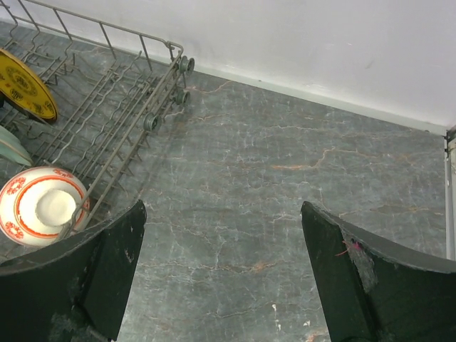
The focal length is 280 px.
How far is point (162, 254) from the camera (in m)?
0.414
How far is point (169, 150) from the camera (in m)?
0.493
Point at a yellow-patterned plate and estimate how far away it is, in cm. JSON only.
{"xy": [24, 90], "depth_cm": 48.3}
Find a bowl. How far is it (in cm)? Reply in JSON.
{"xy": [40, 199], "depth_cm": 34.9}
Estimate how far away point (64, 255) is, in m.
0.080
